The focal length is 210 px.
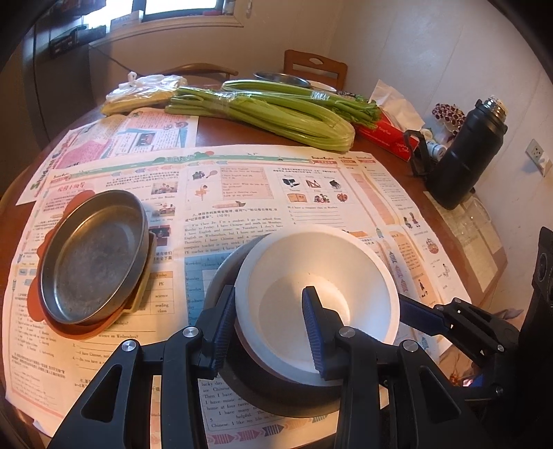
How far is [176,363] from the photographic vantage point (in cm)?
6.0

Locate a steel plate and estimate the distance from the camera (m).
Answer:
(93,256), 0.149 m

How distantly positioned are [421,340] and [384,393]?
0.09m

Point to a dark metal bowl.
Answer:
(221, 280)

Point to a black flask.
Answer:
(463,152)

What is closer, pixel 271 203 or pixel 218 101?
pixel 271 203

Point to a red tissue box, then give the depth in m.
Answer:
(384, 135), 0.423 m

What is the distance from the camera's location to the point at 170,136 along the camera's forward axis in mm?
316

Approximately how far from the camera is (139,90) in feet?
1.12

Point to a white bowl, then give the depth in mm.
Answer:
(328, 269), 162 mm

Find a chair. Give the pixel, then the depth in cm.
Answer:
(315, 67), 94.5 cm

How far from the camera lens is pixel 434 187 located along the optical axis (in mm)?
371

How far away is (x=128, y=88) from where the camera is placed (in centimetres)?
33.7

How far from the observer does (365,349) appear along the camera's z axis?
0.07 metres

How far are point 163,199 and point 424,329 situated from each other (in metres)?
0.29

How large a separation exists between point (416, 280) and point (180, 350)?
10.88 inches

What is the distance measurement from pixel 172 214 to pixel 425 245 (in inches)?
14.21

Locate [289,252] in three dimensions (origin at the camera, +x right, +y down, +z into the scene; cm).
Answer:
(1.1, 1.1, 14.5)

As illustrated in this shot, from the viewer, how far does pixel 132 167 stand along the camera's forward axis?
0.827 ft

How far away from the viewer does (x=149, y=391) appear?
0.06 meters

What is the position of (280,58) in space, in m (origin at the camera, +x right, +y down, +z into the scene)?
(0.046, -1.134, 1.004)

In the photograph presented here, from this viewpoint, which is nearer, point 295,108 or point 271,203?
point 271,203

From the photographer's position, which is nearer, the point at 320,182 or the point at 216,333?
the point at 216,333
